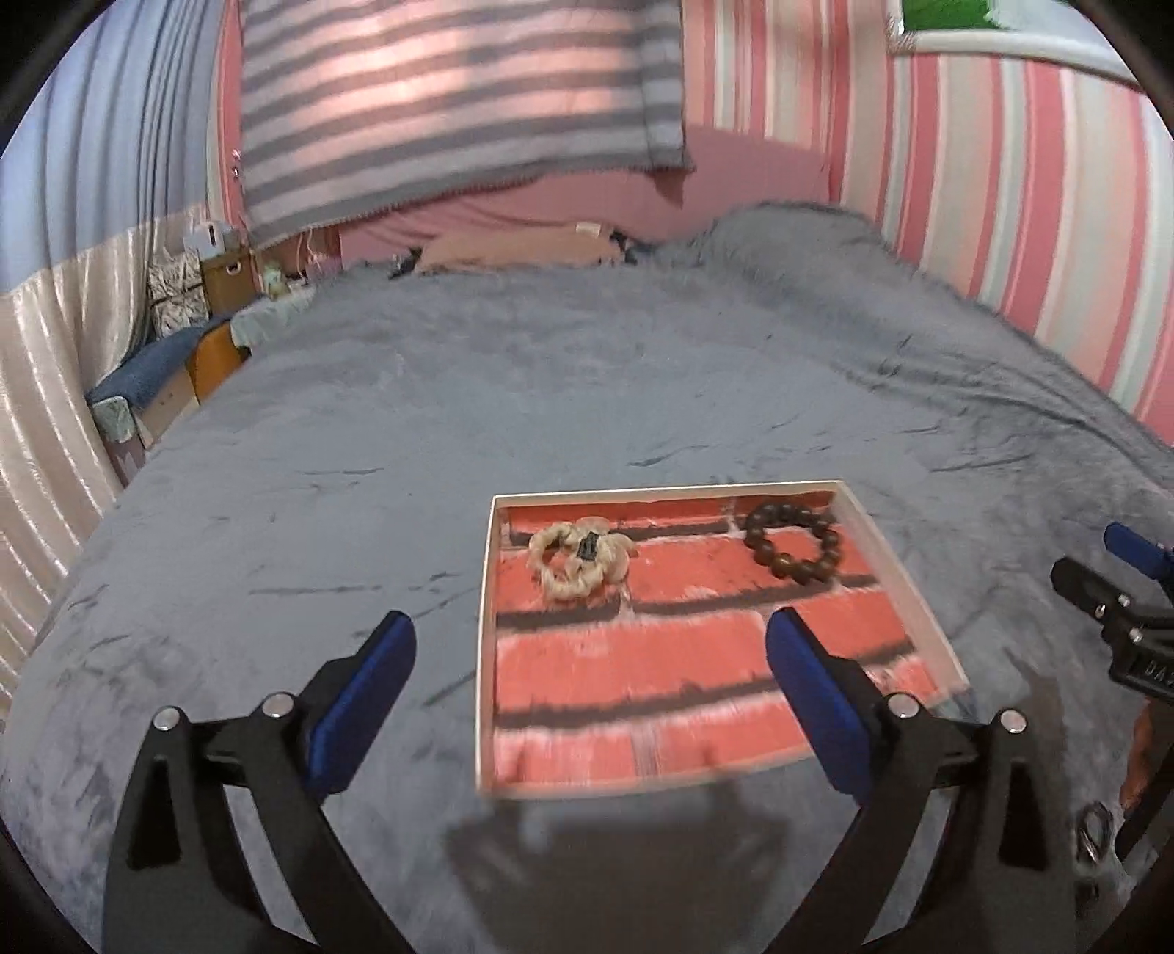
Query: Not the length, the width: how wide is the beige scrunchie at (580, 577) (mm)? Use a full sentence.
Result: Side to side, the width of the beige scrunchie at (580, 577) is about 76 millimetres.
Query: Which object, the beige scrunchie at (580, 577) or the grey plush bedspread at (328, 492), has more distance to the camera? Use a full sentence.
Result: From the camera's viewpoint, the farther of the beige scrunchie at (580, 577) and the grey plush bedspread at (328, 492) is the grey plush bedspread.
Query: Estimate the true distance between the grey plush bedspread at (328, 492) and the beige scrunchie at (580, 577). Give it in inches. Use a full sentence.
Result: The grey plush bedspread at (328, 492) and the beige scrunchie at (580, 577) sit about 11.5 inches from each other.
